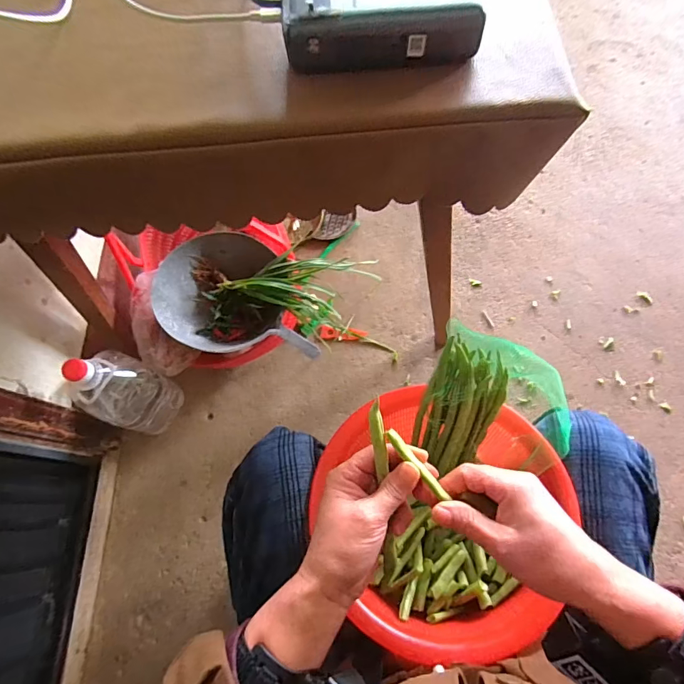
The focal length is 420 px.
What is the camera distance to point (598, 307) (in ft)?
2.950

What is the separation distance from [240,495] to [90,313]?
18.42 inches

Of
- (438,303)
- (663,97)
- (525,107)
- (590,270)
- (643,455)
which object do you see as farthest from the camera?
(663,97)

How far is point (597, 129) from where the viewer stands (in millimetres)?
1033

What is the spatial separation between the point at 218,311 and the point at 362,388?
0.322 meters

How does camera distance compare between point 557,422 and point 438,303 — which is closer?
point 557,422

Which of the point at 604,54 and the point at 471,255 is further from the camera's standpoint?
the point at 604,54

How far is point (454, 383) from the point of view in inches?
17.03

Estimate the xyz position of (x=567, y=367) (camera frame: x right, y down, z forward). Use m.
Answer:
(0.465, 0.055, 0.848)

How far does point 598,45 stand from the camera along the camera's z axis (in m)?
1.178

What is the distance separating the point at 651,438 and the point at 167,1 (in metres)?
0.993

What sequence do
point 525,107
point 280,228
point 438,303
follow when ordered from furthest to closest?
point 280,228 > point 438,303 > point 525,107

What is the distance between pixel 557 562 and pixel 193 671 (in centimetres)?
24.4

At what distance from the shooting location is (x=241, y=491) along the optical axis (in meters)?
0.433

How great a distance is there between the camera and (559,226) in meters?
0.980

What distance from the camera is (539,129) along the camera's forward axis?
1.181ft

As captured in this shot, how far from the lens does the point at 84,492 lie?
789mm

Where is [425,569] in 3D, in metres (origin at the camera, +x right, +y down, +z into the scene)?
(0.084, 0.227, 0.404)

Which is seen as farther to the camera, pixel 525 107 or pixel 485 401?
pixel 485 401

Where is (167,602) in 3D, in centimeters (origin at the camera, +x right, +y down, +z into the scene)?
(-31.9, 47.9, 76.0)

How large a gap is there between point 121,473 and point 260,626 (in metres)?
0.686

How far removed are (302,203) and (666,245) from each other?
0.926m

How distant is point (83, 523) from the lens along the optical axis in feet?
2.515
